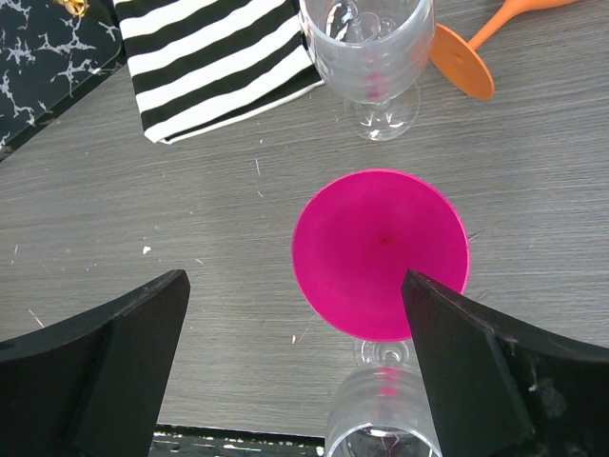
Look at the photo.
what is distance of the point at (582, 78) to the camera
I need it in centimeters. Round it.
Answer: Roughly 29 centimeters.
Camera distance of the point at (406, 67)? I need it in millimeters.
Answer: Depth: 190 millimeters.
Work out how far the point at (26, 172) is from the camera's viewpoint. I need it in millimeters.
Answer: I'd estimate 441 millimeters.
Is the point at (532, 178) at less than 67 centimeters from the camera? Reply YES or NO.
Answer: YES.
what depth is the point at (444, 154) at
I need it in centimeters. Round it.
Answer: 32 centimeters, roughly.
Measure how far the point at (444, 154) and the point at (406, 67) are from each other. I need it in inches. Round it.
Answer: That's roughly 6 inches.
